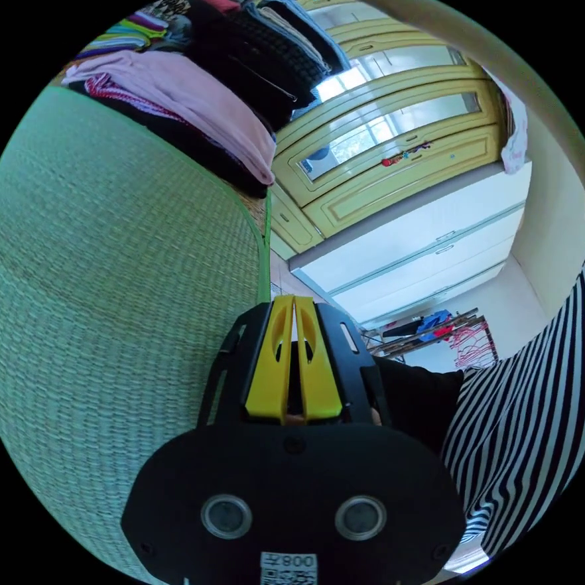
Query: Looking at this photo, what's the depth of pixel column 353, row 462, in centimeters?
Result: 3.8 cm
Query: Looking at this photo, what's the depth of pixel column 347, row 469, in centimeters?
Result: 3.6 cm
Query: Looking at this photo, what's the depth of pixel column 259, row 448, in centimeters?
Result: 4.3 cm
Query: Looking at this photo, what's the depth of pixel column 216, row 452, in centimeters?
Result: 4.1 cm
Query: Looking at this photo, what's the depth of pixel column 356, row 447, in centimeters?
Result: 4.2 cm
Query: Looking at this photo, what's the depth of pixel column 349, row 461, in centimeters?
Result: 3.9 cm
